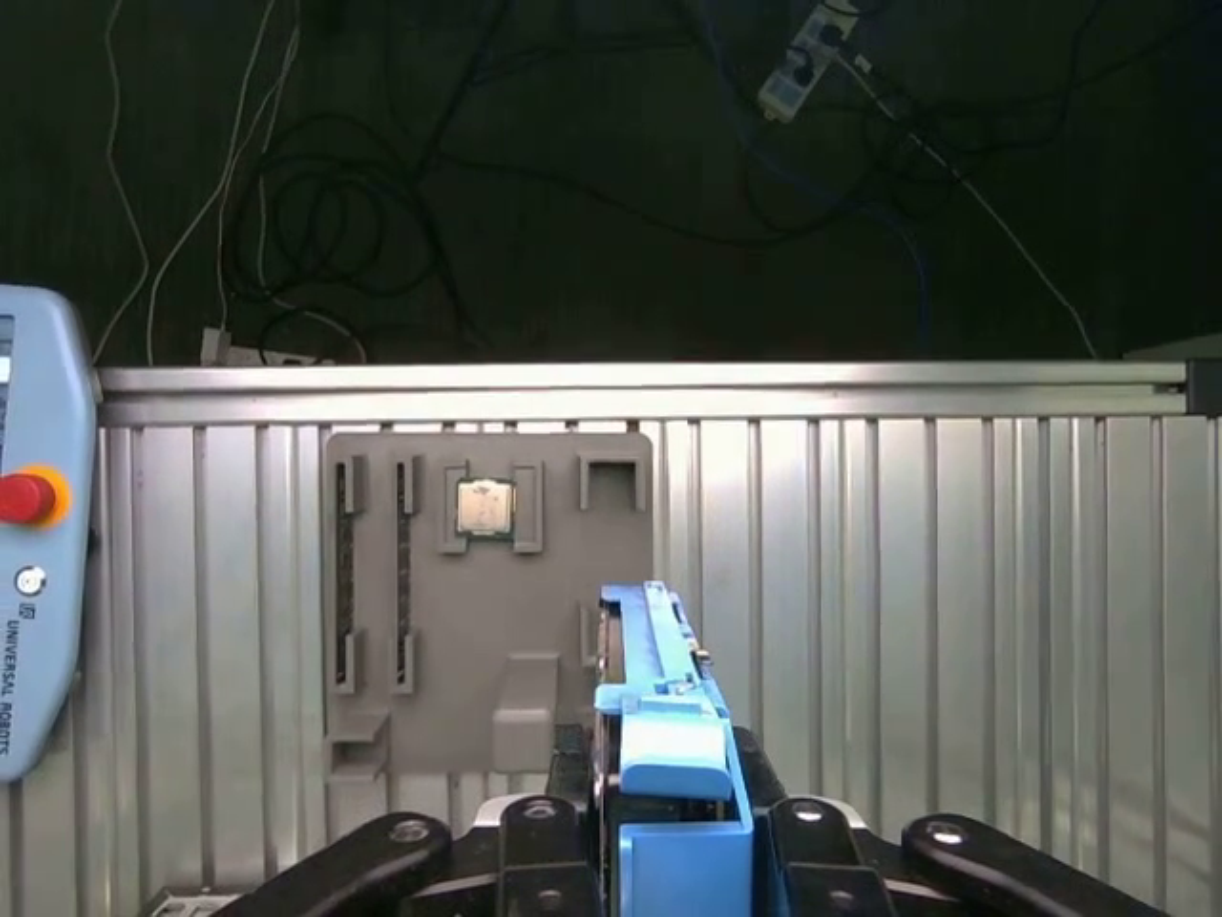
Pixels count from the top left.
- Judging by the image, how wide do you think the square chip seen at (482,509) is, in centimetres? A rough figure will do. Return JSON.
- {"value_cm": 3}
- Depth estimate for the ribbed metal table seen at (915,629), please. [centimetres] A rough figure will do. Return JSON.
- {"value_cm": 50}
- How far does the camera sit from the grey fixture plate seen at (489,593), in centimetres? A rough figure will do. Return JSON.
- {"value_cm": 48}
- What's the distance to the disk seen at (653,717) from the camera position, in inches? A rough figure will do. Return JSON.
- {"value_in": 5}
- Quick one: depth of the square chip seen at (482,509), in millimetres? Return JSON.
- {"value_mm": 469}
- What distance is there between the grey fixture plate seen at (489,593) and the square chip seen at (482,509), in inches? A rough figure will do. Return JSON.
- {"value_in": 2}
